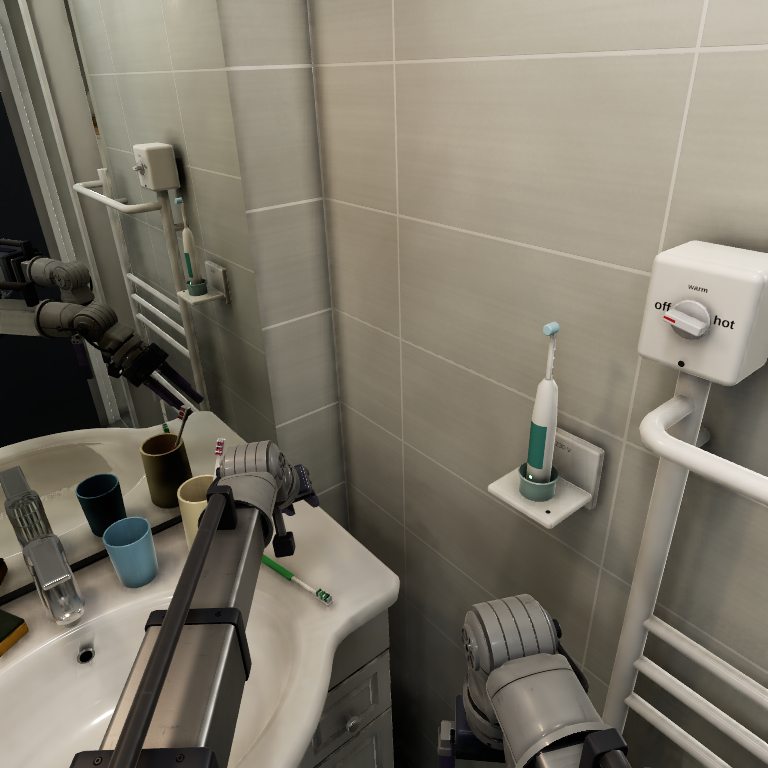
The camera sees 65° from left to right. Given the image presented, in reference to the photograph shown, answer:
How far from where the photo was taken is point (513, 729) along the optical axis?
410 millimetres

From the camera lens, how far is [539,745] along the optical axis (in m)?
0.383

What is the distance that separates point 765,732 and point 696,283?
0.542 meters

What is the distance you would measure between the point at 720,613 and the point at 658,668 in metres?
0.101

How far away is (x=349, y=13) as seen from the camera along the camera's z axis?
0.831m

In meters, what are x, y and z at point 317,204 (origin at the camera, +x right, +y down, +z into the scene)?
(-0.113, -0.306, 1.020)

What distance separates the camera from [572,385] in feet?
2.412

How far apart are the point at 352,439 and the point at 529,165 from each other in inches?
27.19

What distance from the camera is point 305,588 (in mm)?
905

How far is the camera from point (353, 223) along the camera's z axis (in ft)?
3.220

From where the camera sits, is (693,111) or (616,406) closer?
(693,111)

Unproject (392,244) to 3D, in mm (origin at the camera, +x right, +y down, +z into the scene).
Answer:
(13, -214, 920)

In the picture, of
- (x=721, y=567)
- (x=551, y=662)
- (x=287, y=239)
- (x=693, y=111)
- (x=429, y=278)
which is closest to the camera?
(x=551, y=662)

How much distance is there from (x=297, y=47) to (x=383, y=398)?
577 mm

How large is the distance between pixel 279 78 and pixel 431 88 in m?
0.275

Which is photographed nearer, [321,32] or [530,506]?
[530,506]

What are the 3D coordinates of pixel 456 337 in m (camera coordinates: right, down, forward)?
(0.106, -0.068, 0.874)

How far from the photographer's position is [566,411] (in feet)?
2.480

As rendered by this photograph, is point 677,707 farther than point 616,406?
Yes

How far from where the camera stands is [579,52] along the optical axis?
594mm

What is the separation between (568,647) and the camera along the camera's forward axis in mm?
901

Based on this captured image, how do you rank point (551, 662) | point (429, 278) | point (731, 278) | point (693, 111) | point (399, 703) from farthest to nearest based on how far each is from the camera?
point (399, 703), point (429, 278), point (693, 111), point (731, 278), point (551, 662)

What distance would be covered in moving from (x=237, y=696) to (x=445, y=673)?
0.875 metres
